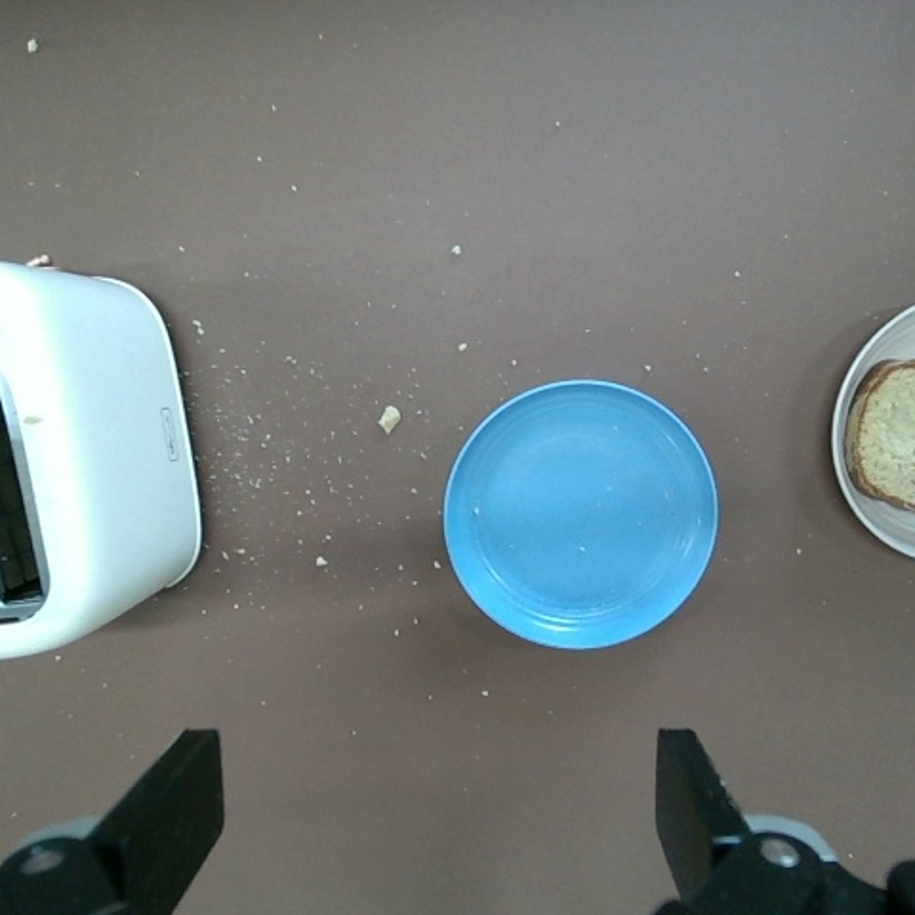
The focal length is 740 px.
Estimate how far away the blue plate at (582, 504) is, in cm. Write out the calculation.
Physical size ~ 19.7 cm
Edges: (445, 514), (717, 514)
Size in the image = 717 - 445 = 272 px
Distance = focal length * physical size / size in the image = 740 * 19.7 / 272 = 53.6 cm
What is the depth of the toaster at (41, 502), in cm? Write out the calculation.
Physical size ~ 21.0 cm
Edges: (9, 264), (61, 645)
Size in the image = sqrt((61 - 9)**2 + (645 - 264)**2) = 385 px
Distance = focal length * physical size / size in the image = 740 * 21.0 / 385 = 40.4 cm
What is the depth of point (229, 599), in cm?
56.8
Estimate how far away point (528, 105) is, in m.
0.516
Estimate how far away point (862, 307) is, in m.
0.532
